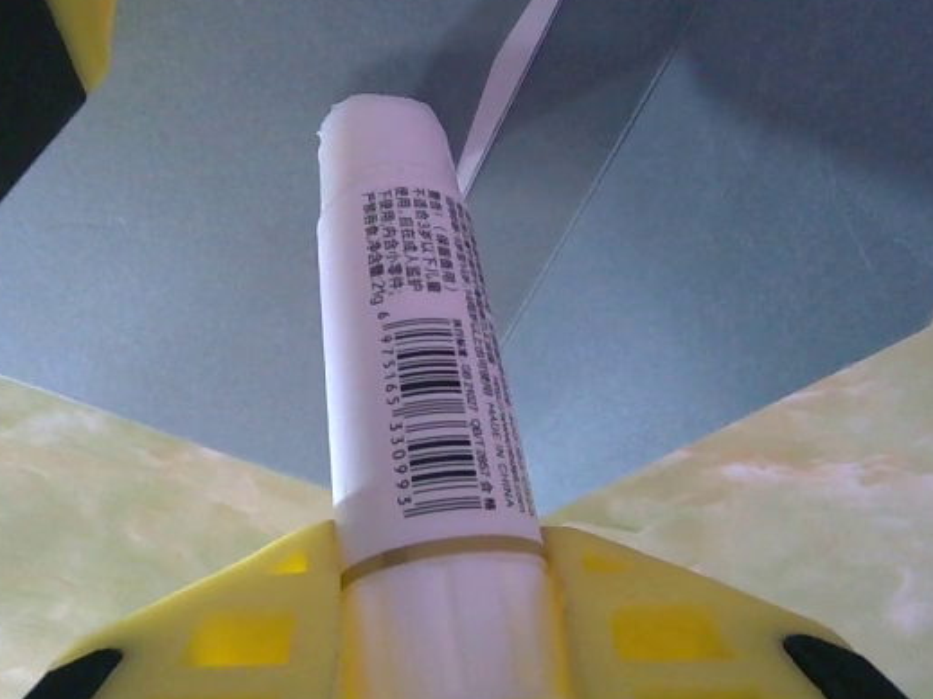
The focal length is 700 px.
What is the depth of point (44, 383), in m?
0.164
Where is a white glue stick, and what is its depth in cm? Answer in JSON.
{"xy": [446, 595], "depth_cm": 6.9}
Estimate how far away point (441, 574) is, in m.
0.070
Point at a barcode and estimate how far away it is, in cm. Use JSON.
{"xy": [443, 464], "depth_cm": 7.6}
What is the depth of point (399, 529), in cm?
7.3
